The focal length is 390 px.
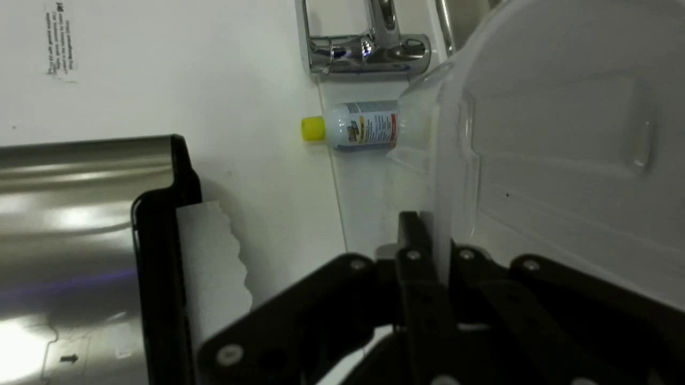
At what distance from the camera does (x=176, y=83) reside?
0.523m

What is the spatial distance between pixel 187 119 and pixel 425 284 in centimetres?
49.3

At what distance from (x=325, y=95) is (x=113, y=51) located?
0.924ft

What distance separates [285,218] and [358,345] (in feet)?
1.437

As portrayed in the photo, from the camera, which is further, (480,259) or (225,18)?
(225,18)

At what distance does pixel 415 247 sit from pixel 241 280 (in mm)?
272

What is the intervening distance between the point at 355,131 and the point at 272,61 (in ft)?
0.534

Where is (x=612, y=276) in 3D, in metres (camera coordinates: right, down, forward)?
(0.144, 0.044, 0.213)

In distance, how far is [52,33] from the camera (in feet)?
1.591

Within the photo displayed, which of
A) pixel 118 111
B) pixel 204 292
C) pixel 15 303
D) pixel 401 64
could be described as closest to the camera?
pixel 15 303

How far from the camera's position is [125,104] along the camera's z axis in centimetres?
50.0

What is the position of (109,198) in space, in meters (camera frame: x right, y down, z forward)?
(-0.186, 0.003, 0.310)

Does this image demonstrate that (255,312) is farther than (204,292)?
No

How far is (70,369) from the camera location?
0.282 meters

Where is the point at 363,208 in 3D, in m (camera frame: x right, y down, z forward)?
(0.026, 0.020, 0.586)

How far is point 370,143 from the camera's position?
1.814 feet

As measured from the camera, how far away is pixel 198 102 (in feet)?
1.733

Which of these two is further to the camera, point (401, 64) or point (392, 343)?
point (401, 64)

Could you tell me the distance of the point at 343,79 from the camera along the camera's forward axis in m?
0.599

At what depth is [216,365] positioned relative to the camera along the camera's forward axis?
0.266 feet

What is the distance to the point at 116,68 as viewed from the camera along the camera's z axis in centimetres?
50.2

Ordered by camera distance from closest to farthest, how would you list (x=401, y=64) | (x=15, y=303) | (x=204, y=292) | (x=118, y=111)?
(x=15, y=303)
(x=204, y=292)
(x=118, y=111)
(x=401, y=64)
